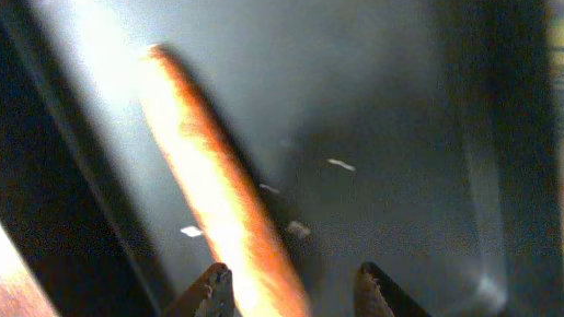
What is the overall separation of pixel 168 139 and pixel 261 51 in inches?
1.98

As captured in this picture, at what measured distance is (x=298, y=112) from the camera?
151 millimetres

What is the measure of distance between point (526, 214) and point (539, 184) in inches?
0.75

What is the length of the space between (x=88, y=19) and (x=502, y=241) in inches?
8.42

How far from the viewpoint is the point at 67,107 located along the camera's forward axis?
137mm

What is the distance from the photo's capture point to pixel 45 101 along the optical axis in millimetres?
135

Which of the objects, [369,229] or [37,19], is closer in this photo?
[37,19]

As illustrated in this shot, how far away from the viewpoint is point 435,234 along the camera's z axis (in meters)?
0.179

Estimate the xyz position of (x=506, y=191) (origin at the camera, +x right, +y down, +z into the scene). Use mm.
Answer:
(109, 16, 169)

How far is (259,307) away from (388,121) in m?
0.097

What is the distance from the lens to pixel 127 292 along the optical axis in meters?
0.154

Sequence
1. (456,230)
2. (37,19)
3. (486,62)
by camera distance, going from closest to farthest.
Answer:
(37,19)
(486,62)
(456,230)

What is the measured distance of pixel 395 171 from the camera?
0.166m

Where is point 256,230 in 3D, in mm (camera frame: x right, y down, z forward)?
(-10, 29, 143)

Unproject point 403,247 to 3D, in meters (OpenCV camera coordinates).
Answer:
(0.061, 0.045, 0.178)

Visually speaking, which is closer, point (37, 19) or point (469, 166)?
point (37, 19)

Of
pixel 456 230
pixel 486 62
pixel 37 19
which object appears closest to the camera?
pixel 37 19

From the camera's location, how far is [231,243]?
140 mm

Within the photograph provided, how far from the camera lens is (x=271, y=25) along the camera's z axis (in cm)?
14.1

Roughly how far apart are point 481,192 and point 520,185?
0.018m

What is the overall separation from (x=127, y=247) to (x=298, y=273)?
0.259ft

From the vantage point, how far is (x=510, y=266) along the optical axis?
7.17 inches
